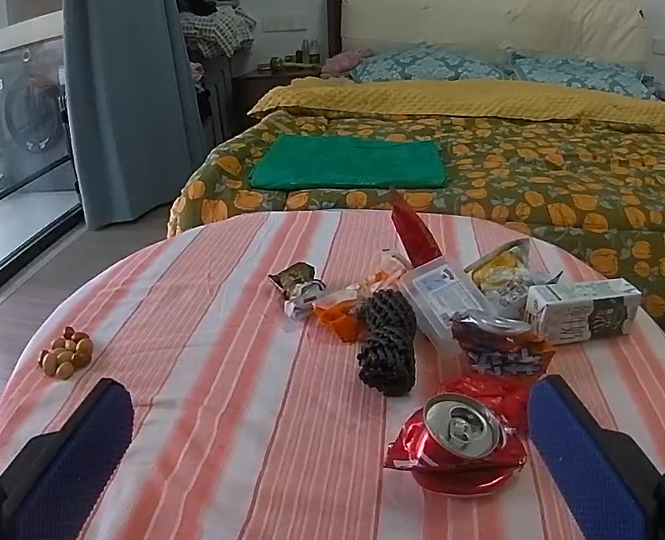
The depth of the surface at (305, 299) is 478 mm.
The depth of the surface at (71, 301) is 529 mm.
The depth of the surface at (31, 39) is 2041 mm.
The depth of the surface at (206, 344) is 458 mm.
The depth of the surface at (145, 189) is 1941 mm.
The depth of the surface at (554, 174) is 846 mm.
